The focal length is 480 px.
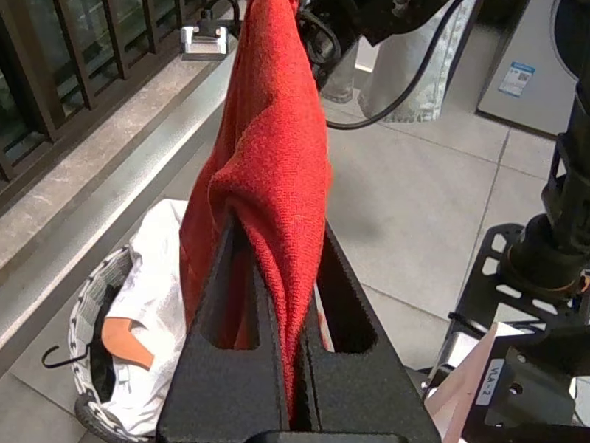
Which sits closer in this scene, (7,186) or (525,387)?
(525,387)

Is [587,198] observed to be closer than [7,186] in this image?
Yes

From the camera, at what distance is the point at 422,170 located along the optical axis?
1505mm

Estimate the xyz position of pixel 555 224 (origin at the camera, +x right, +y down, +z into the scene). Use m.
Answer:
(0.304, 0.003, 0.606)

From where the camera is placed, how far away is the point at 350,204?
1.401 m

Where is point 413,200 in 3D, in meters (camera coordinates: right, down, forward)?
(0.333, -0.061, 1.426)

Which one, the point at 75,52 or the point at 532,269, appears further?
the point at 75,52

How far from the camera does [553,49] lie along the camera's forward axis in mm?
1413

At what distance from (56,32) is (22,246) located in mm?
437

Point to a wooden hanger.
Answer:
[125,339]

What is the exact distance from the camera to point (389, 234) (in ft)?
4.410

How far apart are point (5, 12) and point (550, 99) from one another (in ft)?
4.779

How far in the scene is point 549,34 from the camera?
138.6 centimetres

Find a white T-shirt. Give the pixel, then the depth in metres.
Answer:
(155,311), 0.782 metres

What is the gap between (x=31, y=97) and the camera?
881 millimetres

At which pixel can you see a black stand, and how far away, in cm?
(569, 250), 64.1 cm

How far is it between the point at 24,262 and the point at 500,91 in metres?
1.433

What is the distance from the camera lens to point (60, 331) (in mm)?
1081

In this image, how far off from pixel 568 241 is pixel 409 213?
0.792 m

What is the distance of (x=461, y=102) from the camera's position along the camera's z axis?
1.719 metres
